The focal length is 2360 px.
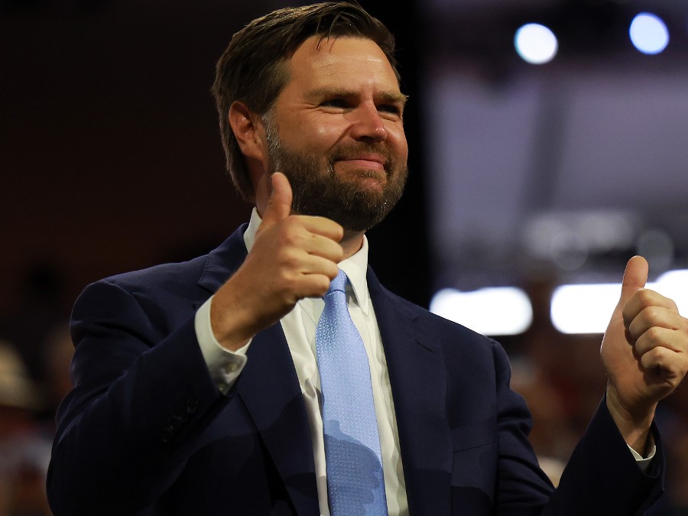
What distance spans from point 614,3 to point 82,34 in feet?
13.1

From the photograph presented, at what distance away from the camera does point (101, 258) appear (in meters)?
16.5

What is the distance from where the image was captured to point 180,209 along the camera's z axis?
54.1ft

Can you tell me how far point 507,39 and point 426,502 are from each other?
12904mm

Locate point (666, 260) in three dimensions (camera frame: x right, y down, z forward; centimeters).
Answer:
(349, 2, 2563)

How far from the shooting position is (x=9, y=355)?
10.1 metres

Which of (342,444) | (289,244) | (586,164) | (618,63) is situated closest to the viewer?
(289,244)

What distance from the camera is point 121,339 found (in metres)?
3.33

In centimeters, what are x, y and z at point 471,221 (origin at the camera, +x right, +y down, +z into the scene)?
(143, -41, 2649)

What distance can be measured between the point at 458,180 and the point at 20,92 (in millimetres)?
9201

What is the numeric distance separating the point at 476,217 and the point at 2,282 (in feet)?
35.7

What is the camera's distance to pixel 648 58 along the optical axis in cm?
1612

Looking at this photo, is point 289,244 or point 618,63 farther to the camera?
point 618,63

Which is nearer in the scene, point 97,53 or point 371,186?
point 371,186

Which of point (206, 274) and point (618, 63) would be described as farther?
point (618, 63)

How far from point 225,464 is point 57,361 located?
21.6 feet

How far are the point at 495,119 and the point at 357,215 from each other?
739 inches

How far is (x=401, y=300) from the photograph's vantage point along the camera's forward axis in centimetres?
403

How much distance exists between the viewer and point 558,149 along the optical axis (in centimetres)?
2295

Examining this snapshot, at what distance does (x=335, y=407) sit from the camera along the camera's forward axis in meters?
3.40

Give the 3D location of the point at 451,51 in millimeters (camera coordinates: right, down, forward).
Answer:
(749, -1440, 16480)

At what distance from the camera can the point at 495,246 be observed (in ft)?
88.6

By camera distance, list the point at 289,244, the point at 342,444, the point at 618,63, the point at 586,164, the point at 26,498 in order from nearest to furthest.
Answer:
the point at 289,244, the point at 342,444, the point at 26,498, the point at 618,63, the point at 586,164
